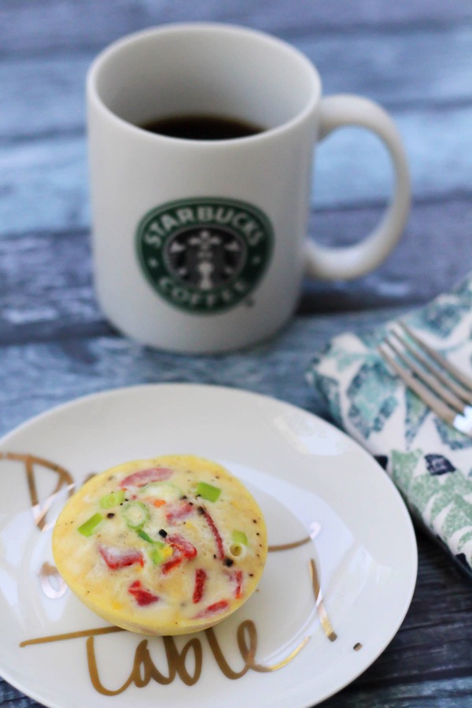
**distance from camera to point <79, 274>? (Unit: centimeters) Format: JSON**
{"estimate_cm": 53.2}

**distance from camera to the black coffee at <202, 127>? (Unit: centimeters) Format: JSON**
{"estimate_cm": 49.9}

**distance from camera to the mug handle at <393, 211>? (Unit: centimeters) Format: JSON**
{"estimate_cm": 50.0}

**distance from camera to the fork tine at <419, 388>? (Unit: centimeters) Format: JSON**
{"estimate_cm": 45.7}

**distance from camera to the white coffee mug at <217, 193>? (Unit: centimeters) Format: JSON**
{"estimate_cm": 45.3}

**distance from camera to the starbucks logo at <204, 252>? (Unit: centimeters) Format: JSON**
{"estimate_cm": 46.5}

